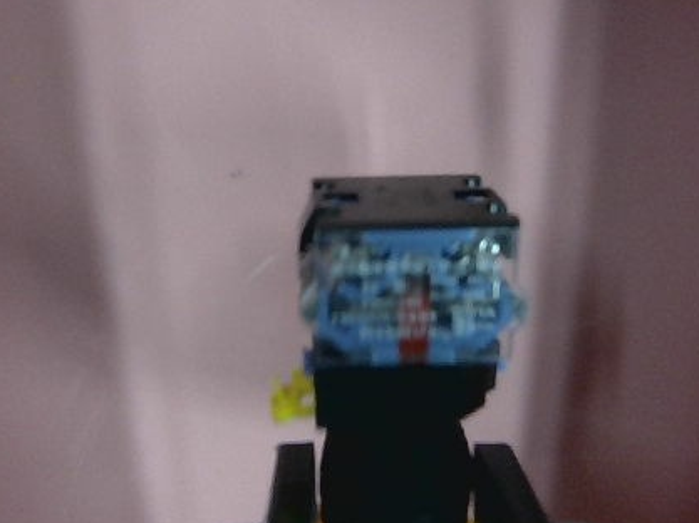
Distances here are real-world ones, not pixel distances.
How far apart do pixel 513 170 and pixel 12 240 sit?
0.12 meters

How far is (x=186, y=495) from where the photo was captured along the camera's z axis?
214mm

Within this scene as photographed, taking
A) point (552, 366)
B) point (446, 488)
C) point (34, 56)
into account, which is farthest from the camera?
point (552, 366)

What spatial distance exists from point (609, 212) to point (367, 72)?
0.07 metres

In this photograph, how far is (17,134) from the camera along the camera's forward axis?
0.17 metres

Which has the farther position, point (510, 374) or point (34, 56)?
point (510, 374)

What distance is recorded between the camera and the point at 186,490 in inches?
8.42

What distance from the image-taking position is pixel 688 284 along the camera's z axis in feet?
0.64

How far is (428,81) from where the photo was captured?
16.7 centimetres

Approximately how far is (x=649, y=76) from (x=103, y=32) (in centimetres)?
11.8

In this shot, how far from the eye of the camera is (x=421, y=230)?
12.5 centimetres

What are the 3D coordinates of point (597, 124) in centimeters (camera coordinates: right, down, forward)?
(5.6, -3.1, 17.4)

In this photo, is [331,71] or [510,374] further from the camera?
[510,374]

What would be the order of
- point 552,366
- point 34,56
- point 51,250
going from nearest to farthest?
point 34,56, point 51,250, point 552,366

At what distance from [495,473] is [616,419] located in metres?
0.08

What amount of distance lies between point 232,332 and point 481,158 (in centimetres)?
7.3

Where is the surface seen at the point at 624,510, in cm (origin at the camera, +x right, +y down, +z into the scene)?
(7.8, 7.1, 22.8)

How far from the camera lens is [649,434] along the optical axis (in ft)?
0.71

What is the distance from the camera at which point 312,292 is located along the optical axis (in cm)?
12.9

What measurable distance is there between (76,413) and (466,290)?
119 millimetres

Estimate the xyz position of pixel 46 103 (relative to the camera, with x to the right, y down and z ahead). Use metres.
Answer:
(-0.065, -0.034, 0.164)

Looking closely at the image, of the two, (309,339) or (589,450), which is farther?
(589,450)

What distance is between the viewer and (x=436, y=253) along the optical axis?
0.13 metres
